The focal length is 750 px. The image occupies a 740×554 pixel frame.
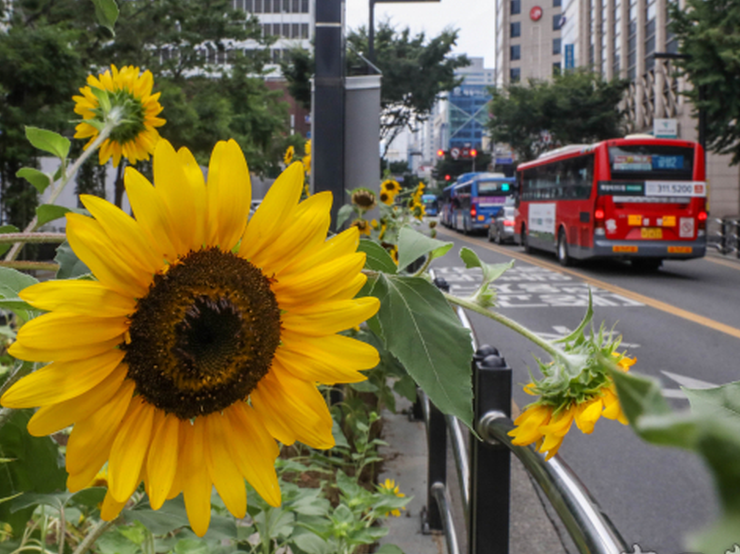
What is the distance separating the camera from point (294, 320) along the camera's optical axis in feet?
1.92

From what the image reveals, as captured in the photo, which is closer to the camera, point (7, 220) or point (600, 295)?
point (600, 295)

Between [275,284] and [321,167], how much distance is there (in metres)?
4.42

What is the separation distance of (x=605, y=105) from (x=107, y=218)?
3649cm

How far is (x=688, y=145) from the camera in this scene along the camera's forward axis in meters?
14.8

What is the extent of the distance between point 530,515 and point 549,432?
300cm

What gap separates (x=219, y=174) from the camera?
0.57 meters

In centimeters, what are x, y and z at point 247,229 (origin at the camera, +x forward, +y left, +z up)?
(60, 10, 4)

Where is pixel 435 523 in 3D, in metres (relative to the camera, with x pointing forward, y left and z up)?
(3.11, -0.27, -1.02)

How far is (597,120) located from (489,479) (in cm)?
3428

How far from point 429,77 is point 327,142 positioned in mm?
25744

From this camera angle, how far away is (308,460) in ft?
11.3

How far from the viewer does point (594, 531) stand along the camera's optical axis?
1.08 m

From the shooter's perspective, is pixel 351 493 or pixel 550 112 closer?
pixel 351 493

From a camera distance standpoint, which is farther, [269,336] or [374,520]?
[374,520]

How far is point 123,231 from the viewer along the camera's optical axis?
52 centimetres

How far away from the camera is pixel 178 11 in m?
19.8

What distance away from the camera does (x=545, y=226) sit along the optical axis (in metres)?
18.5

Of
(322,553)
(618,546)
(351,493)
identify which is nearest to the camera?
(618,546)

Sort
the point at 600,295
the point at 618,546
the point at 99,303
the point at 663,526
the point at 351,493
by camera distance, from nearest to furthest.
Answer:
the point at 99,303
the point at 618,546
the point at 351,493
the point at 663,526
the point at 600,295

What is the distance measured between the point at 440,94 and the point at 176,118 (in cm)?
1501

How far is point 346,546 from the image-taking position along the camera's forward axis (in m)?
2.07

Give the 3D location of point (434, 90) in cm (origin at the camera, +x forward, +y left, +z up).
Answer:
(2970, -255, 743)
